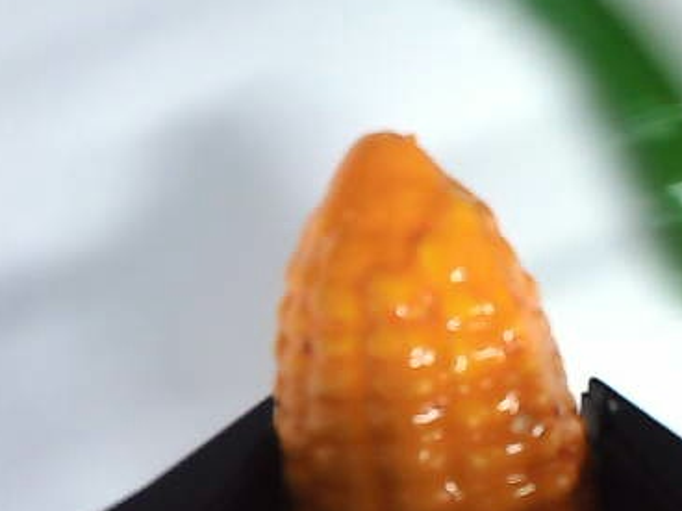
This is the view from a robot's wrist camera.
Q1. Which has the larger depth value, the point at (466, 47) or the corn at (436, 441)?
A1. point at (466, 47)

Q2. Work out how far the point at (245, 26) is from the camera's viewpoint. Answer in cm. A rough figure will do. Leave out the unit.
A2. 22

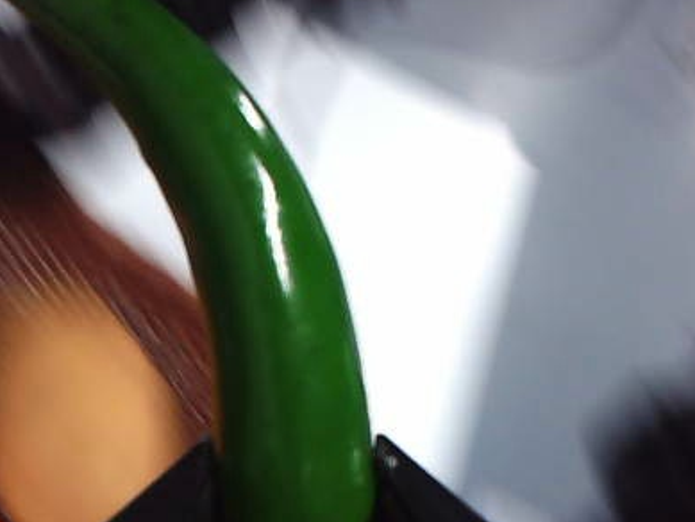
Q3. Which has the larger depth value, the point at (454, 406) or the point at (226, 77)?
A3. point at (454, 406)

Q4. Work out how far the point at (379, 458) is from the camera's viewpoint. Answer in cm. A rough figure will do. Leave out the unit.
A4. 12

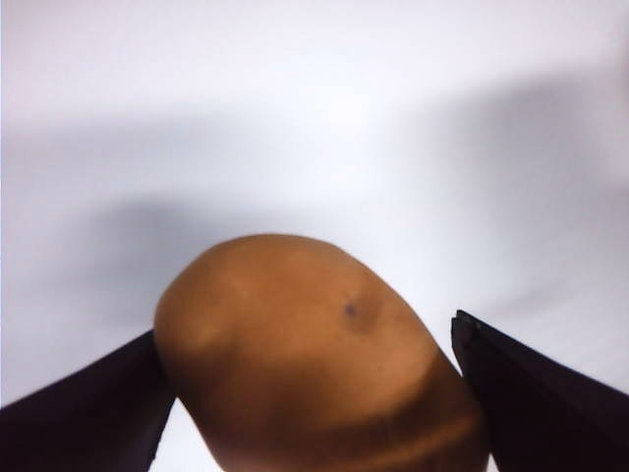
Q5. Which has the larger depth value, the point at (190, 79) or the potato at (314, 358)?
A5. point at (190, 79)

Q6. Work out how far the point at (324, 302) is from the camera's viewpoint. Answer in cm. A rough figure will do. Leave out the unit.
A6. 10

